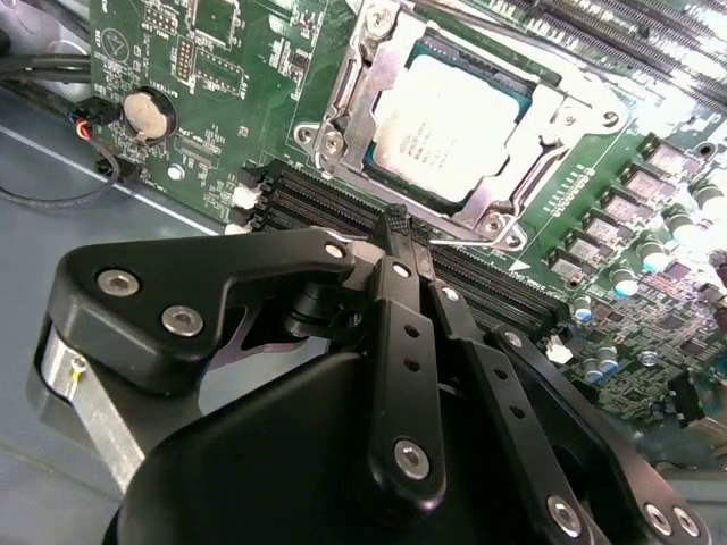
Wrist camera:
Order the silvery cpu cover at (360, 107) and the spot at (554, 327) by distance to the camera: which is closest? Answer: the silvery cpu cover at (360, 107)
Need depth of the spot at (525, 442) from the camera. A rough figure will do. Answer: about 8 centimetres
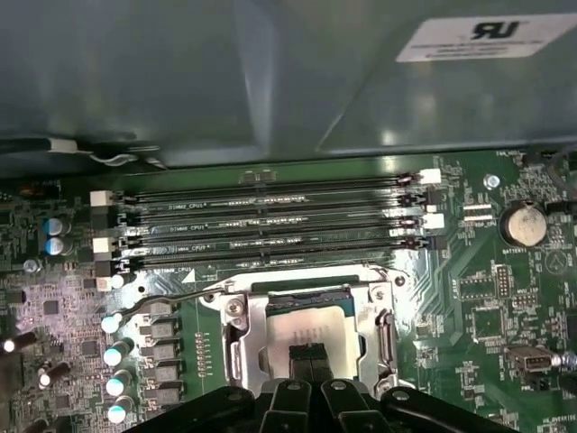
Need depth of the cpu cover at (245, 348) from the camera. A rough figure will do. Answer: about 16 centimetres
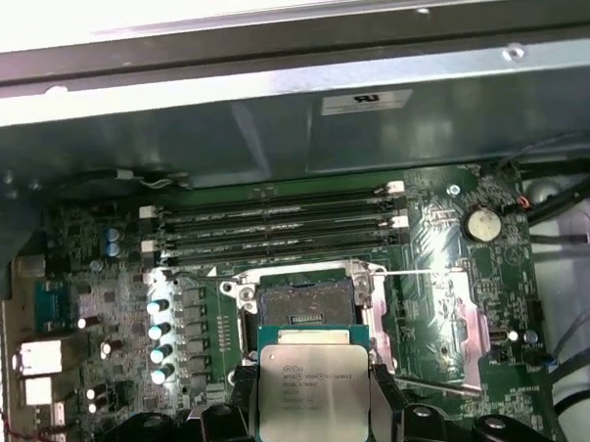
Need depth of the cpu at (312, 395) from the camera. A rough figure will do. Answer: about 15 centimetres
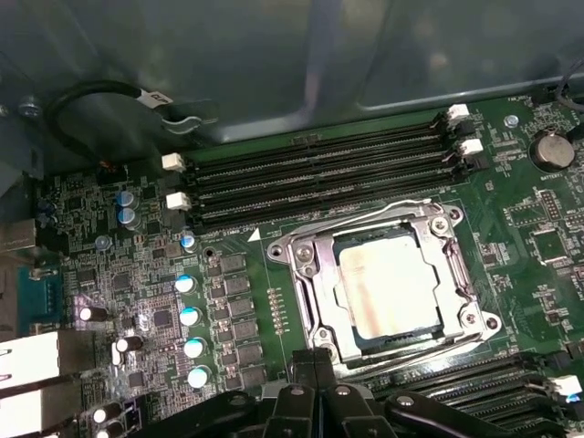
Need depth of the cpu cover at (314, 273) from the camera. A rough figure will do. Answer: about 17 centimetres
